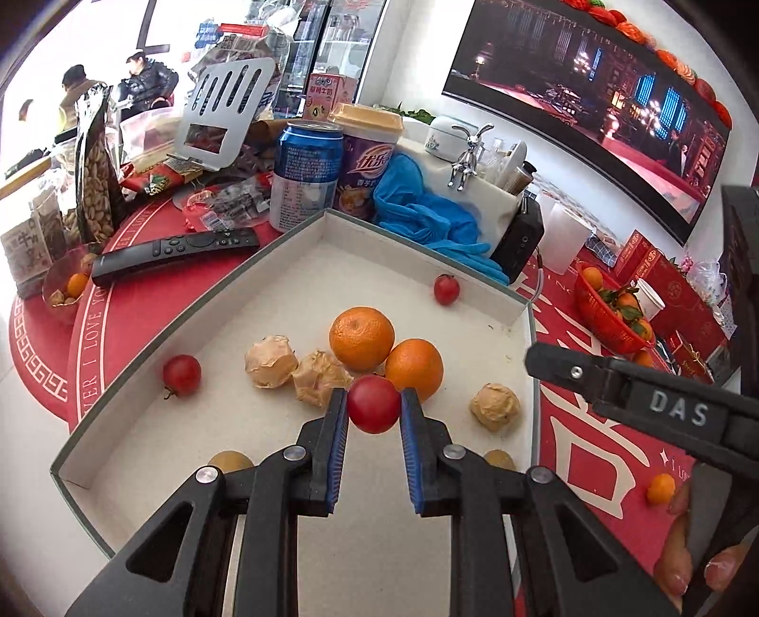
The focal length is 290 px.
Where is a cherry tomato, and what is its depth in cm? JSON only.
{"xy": [373, 397], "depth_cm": 10.3}
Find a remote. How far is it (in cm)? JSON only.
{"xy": [130, 260], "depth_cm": 17.2}
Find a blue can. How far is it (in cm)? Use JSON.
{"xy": [309, 151], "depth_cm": 21.0}
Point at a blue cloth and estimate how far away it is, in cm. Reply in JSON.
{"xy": [409, 210], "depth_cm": 27.4}
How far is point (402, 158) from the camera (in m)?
0.28
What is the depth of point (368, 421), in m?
0.10
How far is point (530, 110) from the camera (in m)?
1.17
